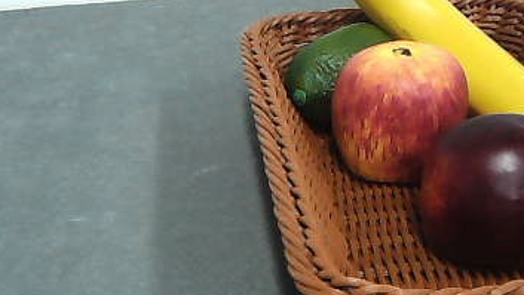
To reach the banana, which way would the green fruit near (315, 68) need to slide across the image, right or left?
right
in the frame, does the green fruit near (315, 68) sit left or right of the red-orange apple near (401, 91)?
left
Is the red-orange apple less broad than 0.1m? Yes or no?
yes
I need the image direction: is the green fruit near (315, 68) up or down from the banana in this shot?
down
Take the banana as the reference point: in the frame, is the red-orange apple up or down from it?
down
